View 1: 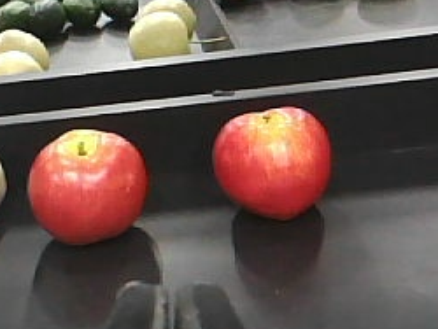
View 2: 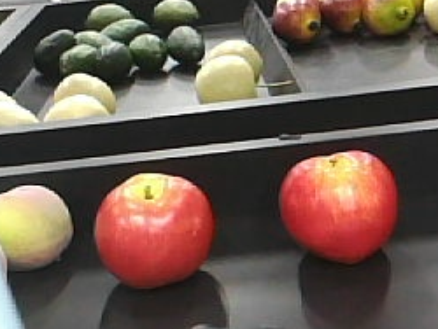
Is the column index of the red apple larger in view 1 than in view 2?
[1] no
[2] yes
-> 1
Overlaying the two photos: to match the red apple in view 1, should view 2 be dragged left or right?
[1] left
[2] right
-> 1
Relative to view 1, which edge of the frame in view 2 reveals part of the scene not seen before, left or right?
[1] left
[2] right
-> 1
